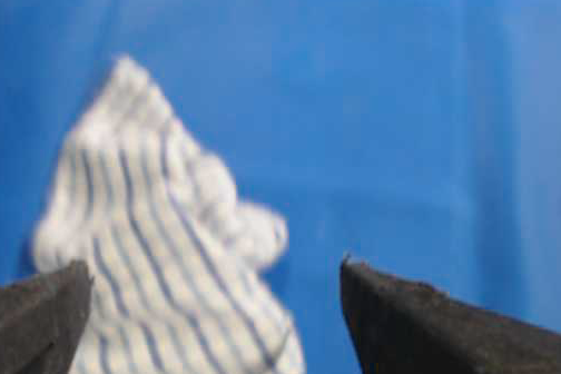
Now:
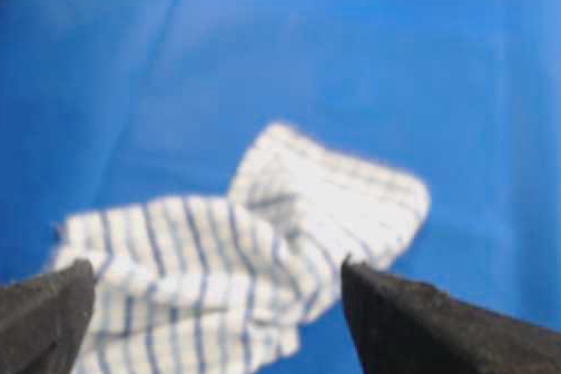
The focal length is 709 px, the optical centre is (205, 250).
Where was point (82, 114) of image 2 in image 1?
[35, 96]
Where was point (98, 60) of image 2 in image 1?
[50, 38]
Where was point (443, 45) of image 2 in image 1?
[401, 15]
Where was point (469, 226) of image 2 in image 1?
[425, 205]
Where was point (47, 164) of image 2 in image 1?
[0, 151]
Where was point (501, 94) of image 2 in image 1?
[459, 66]
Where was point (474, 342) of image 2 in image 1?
on the gripper
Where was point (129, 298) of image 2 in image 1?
hidden
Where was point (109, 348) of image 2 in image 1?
hidden
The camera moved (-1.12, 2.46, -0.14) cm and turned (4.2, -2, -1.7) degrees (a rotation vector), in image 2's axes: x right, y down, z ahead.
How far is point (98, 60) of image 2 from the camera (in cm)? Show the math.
In image 1: (50, 38)
Lens distortion: small
Corrected for the turn = (50, 38) rotated by (-4.2, 2, 1.7) degrees = (84, 91)
Disparity in y = 91 - 60 = 31 px
Pixels from centre = 91 - 250 = -159 px
Depth = (focal length · move down - pixels from centre · move ahead) / disparity = (709 · 2.46 - (-159) · (-0.14)) / 31 = (1744.14 - 22.26) / 31 = 1721.88 / 31 = 55.5 cm
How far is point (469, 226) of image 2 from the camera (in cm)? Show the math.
In image 1: (425, 205)
Lens distortion: small
Corrected for the turn = (425, 205) rotated by (-4.2, 2, 1.7) degrees = (453, 264)
Disparity in y = 264 - 226 = 38 px
Pixels from centre = 264 - 250 = 14 px
Depth = (focal length · move down - pixels from centre · move ahead) / disparity = (709 · 2.46 - 14 · (-0.14)) / 38 = (1744.14 - (-1.96)) / 38 = 1746.1 / 38 = 45.9 cm
